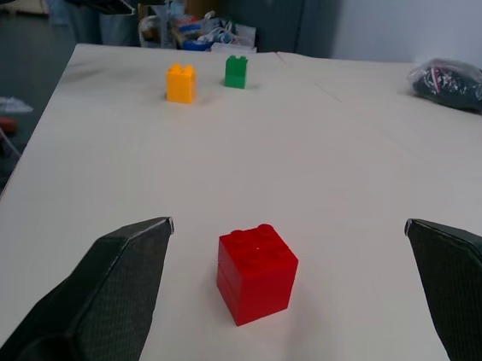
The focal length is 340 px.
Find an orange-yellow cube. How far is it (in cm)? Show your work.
Pixel: (181, 77)
Opposite edges: (181, 66), (181, 101)
Span in pixels = 101 - 66 = 35 px
Real span ≈ 4.3 cm
Distance = focal length × real span / span in pixels = 340 × 4.3 / 35 = 41.8 cm
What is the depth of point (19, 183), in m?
0.251
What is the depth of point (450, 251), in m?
0.079
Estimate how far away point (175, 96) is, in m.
0.421
